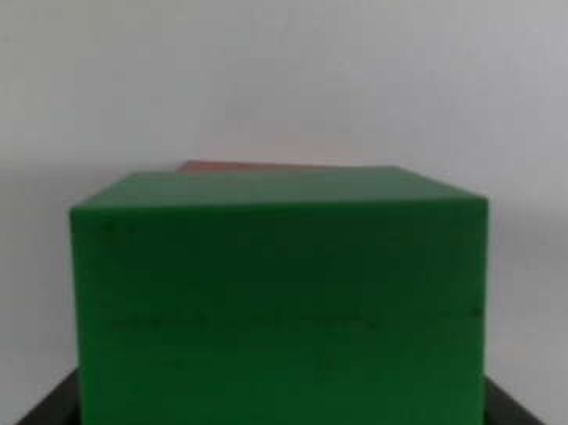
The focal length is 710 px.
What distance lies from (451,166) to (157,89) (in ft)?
0.257

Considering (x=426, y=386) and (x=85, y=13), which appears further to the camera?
(x=85, y=13)

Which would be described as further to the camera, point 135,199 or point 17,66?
point 17,66

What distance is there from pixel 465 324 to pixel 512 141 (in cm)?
10.8

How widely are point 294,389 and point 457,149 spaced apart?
0.113m

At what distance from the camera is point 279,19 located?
17.9 cm

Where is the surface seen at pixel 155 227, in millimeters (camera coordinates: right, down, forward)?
(-16, 2, 86)

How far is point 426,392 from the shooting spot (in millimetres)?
93

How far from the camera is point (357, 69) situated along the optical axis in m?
0.183

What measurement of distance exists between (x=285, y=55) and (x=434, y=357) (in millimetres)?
108

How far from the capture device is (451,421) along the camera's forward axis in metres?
0.093

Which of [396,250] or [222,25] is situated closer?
[396,250]

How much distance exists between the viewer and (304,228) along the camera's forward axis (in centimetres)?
8.8

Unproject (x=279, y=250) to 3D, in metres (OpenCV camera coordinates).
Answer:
(-0.001, 0.005, 0.088)

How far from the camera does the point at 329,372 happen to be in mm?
91

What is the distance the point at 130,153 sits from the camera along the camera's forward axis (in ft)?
0.590

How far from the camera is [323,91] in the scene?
0.599 ft

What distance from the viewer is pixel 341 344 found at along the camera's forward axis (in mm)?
90

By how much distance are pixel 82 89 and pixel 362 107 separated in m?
0.071

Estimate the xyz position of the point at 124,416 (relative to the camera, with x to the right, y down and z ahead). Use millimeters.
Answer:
(-20, 26, 89)

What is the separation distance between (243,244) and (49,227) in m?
0.109
